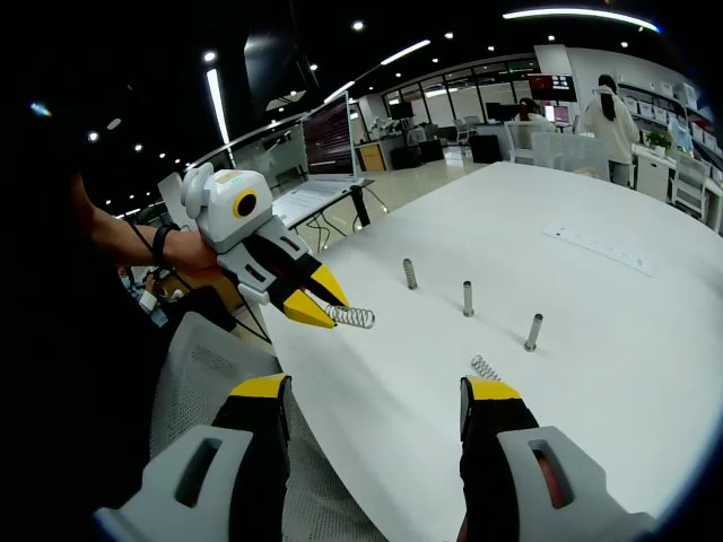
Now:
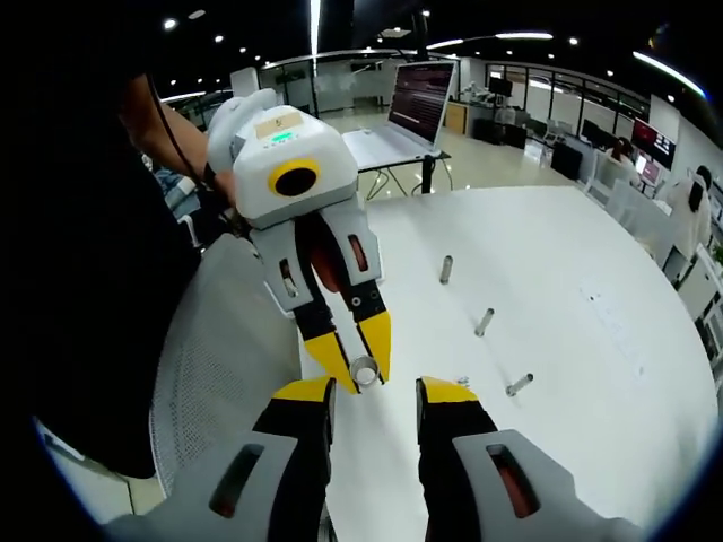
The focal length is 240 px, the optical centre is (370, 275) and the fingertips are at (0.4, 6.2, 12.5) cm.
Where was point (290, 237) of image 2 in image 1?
[246, 252]
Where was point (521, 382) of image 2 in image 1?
[533, 329]
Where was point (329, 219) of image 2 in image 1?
[264, 234]
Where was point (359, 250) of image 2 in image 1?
[290, 242]
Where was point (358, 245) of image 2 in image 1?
[288, 240]
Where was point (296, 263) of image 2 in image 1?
[256, 264]
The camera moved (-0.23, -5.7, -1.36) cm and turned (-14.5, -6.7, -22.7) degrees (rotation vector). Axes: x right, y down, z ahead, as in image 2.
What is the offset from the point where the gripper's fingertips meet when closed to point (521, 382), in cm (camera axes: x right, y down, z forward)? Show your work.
Same point in image 1: (533, 329)
Lens distortion: too large to triangulate
Depth ≈ 23.6 cm
Right of the camera ≈ 18.9 cm
Down from the camera ≈ 13.4 cm
Offset = (right, down, depth) - fingertips = (18.9, 13.4, 23.6) - (0.4, 6.2, 12.5) = (18.5, 7.2, 11.1) cm
Between the fingers? no
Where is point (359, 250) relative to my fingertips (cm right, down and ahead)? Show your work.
Same point in image 1: (290, 242)
Lens distortion: small
With the camera's turn undone = (290, 242) rotated by (14.5, 6.7, 22.7) degrees = (346, 155)
Shift in y = 155 - 250 = -95 px
Pixels from centre = 155 - 275 = -120 px
Depth = (focal length · move down - pixels from centre · move ahead) / shift = (240 · (-5.7) - (-120) · (-1.36)) / (-95) = (-1368 - 163.2) / (-95) = -1531.2 / (-95) = 16.1 cm
Right of the camera = (x - centre x) · depth / focal length = (359 - 370) · 16.1 / 240 = -0.7 cm
Down from the camera = (y - centre y) · depth / focal length = (250 - 275) · 16.1 / 240 = -1.7 cm
Offset = (right, down, depth) - fingertips = (-0.7, -1.7, 16.1) - (0.4, 6.2, 12.5) = (-1.1, -7.9, 3.6) cm
Between the fingers? no
